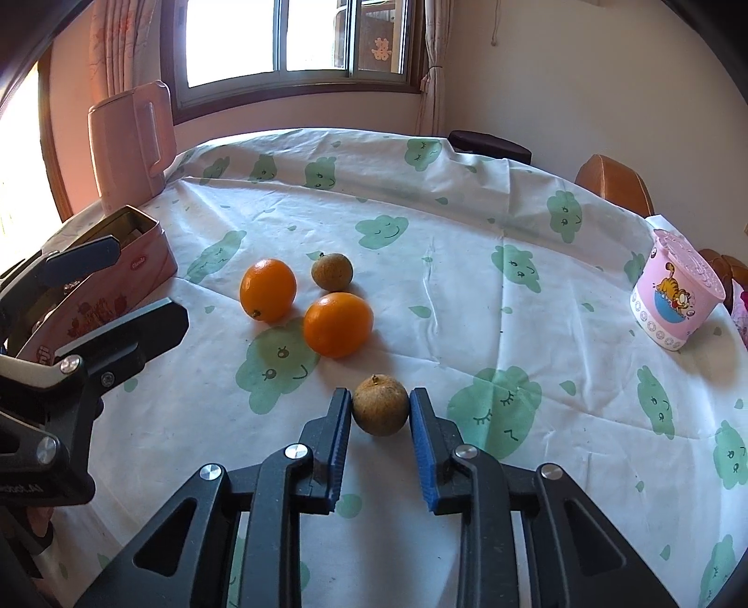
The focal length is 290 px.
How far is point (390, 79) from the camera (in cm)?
147.9
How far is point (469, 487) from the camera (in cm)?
6.5
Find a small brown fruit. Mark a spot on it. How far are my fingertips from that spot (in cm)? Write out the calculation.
Where the fingertips would meet: pixel (379, 401), depth: about 12.9 cm
Small brown fruit: pixel (380, 397), depth: about 10.9 cm
Forward = object depth - fingertip depth = 10.9 - 12.9 = -2.0 cm
Right of the fingertips: about 0.0 cm
Down from the fingertips: about -0.7 cm
Total distance = sqrt(forward^2 + right^2 + down^2) = sqrt((-2.0)^2 + 0.0^2 + (-0.7)^2) = 2.1 cm
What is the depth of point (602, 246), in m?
0.236
